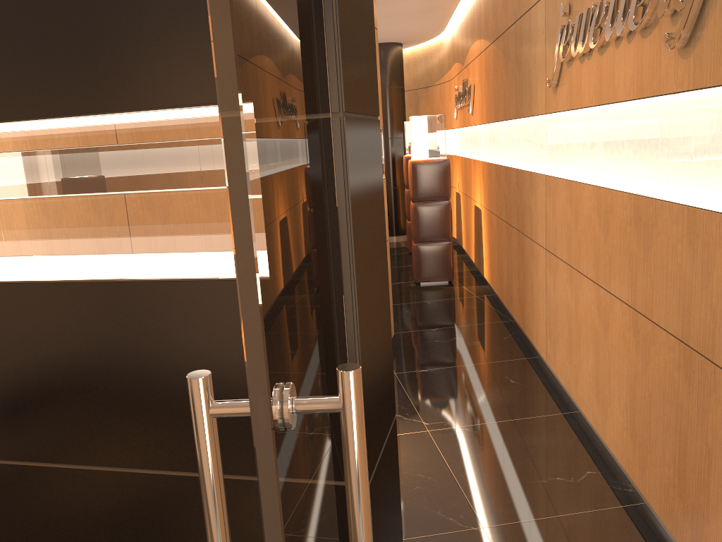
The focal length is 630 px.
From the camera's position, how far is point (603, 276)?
10.5 feet

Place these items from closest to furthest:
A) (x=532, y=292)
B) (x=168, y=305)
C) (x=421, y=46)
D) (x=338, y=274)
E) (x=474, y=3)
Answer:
(x=338, y=274), (x=168, y=305), (x=532, y=292), (x=474, y=3), (x=421, y=46)

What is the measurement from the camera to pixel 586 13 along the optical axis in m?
3.12

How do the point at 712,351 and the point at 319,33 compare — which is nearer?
the point at 319,33

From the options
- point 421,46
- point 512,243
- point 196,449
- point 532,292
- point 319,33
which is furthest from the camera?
point 421,46

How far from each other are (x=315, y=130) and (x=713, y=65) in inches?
64.7

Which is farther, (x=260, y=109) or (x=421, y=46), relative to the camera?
(x=421, y=46)

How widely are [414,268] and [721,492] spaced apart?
18.2ft

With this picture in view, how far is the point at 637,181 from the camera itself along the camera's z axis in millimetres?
2717

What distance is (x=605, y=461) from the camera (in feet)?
11.0

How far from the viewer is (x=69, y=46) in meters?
1.45

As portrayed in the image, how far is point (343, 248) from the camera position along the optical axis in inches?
55.3

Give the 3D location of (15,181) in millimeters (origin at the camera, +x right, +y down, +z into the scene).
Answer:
(-863, -223, 1564)

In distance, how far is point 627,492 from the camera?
3.04 metres

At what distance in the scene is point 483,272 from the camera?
7425mm

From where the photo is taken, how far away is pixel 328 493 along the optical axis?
943 millimetres

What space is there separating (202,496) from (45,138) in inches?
47.2

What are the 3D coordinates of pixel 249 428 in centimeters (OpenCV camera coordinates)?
(-28, 39, 156)

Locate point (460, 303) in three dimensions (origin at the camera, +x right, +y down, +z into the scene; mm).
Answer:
(1060, 348, 6645)

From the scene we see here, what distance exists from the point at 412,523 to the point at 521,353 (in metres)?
2.42

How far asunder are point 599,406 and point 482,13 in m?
4.61

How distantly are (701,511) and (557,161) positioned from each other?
231cm

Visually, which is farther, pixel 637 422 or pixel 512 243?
pixel 512 243
